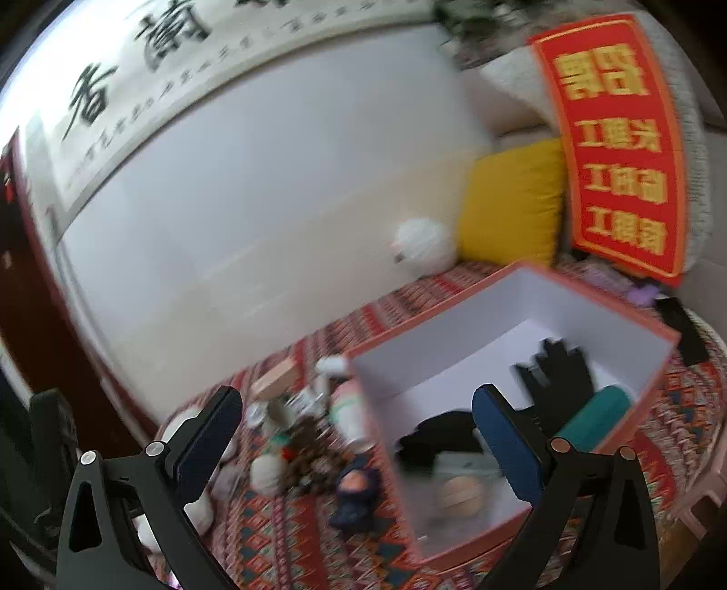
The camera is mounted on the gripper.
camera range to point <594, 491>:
51 mm.
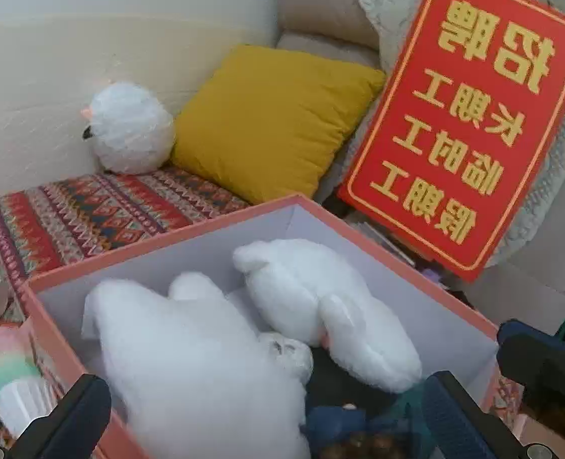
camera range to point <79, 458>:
65 mm.
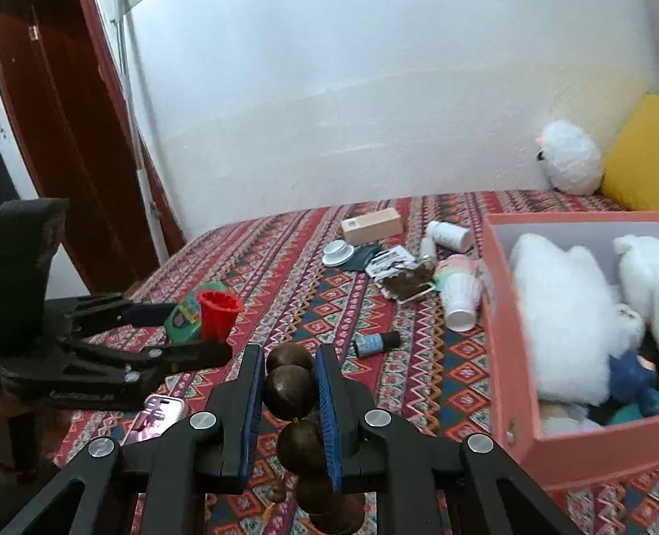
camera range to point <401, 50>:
757 mm.
